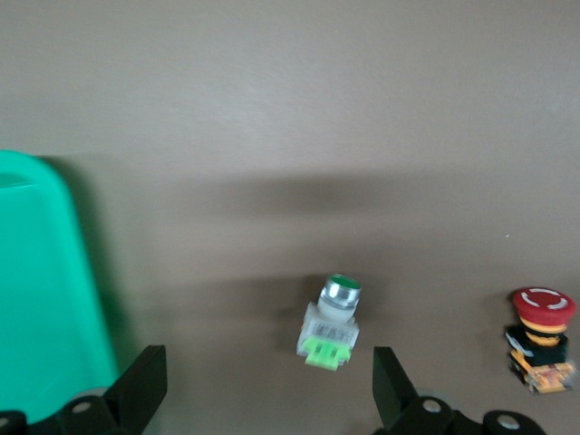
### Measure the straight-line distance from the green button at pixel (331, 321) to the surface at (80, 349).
About 8.0 inches

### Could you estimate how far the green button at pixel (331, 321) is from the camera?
About 10.3 inches

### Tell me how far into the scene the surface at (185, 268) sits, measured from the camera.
About 10.7 inches

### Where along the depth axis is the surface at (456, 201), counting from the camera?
About 10.4 inches

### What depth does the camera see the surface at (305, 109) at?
About 9.8 inches

